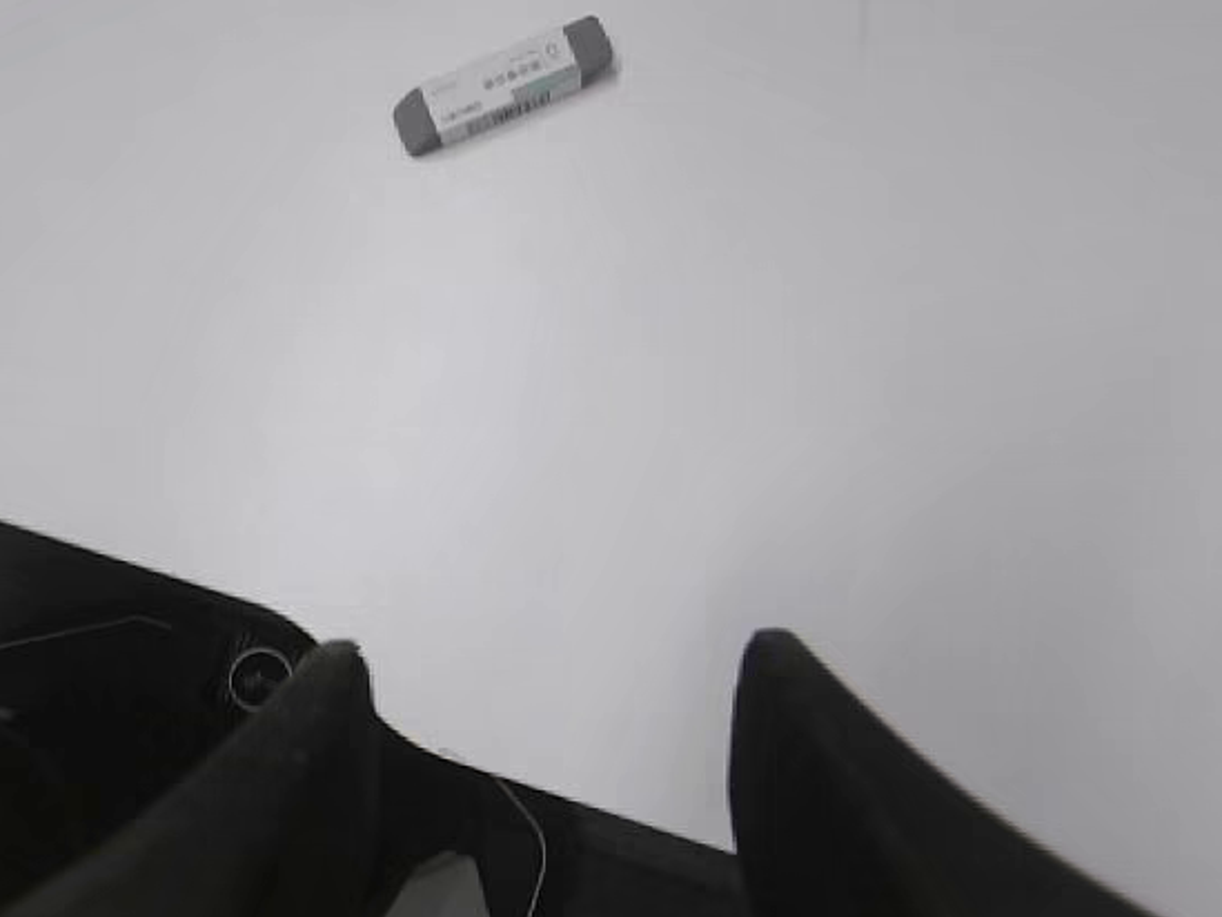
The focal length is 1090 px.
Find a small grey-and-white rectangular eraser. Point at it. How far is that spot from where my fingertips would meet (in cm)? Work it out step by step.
Where the fingertips would meet: at (557, 720), depth ≈ 12.1 cm
Small grey-and-white rectangular eraser: at (510, 83), depth ≈ 30.4 cm
Forward = object depth - fingertip depth = 30.4 - 12.1 = 18.3 cm
Right of the fingertips ≈ -1.5 cm
Down from the fingertips ≈ -13.9 cm
Total distance = √(forward² + right² + down²) = √(18.3² + (-1.5)² + (-13.9)²) = 23.0 cm
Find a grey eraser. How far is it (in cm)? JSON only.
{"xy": [421, 132], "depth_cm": 30.6}
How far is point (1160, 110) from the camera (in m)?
0.308
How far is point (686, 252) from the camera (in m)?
0.308
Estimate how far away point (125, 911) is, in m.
0.071
